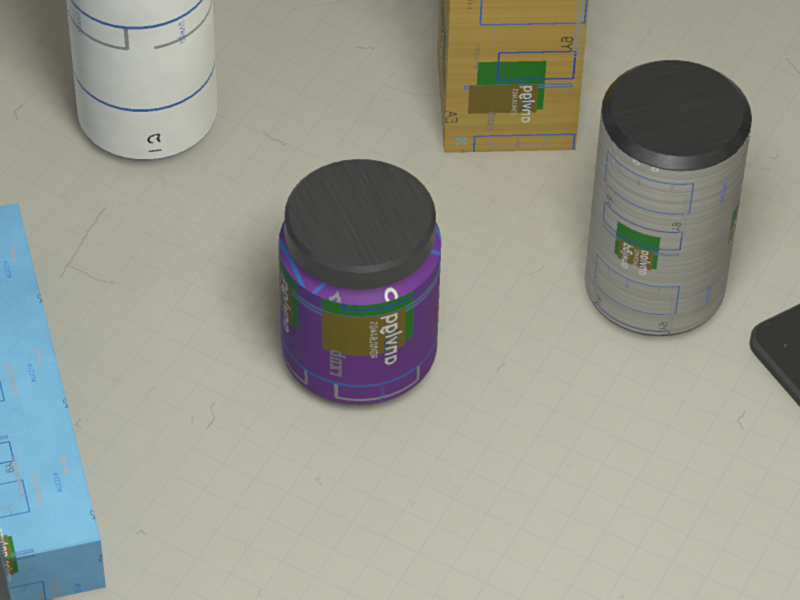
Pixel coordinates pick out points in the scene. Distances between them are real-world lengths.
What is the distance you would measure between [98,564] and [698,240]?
0.986ft

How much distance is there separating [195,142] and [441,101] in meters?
0.12

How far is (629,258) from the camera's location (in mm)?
1324

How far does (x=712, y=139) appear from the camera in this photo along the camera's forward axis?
50.29 inches

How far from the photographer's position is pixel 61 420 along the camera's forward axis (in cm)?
128.1

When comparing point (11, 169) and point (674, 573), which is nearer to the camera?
point (674, 573)

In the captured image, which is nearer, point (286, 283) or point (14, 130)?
point (286, 283)

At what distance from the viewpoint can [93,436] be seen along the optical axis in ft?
4.34

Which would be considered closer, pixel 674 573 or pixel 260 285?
pixel 674 573

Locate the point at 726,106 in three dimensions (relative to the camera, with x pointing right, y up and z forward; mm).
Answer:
(143, 85, 1290)

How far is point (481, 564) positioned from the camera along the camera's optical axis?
1281 mm

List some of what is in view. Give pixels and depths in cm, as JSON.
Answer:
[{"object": "jar", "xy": [359, 281], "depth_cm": 126.7}]

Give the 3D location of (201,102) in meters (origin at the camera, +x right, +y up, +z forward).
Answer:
(-0.095, 0.094, 1.412)

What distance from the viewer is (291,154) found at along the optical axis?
1.43m

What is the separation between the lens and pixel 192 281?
138.1 cm

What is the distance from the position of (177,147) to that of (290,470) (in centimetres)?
19.3

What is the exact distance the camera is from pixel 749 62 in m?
1.48

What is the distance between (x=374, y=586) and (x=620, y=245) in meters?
0.19
